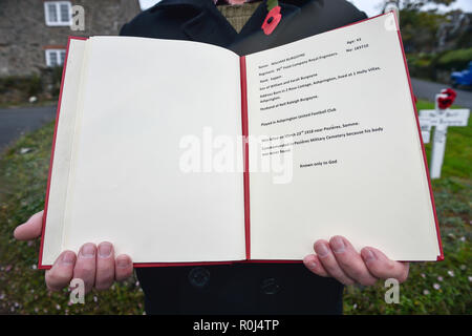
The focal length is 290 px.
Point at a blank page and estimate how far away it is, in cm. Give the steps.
Location: (153, 150)
Opposite edges: (153, 39), (155, 261)
Apparent size = sqrt((155 - 153)**2 + (261 - 39)**2) = 222 px
Physical size ~ 25.8 cm
Depth = focal length * physical size / apparent size = 290 * 25.8 / 222 = 33.7 cm
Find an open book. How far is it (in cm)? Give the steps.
Location: (238, 151)
Opposite edges: (52, 154), (421, 145)
Apparent size = sqrt((421 - 52)**2 + (154 - 145)**2) = 369 px
Physical size ~ 42.3 cm
Depth = focal length * physical size / apparent size = 290 * 42.3 / 369 = 33.2 cm
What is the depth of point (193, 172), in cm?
33.6
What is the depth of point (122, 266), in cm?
31.0
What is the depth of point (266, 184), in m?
0.347
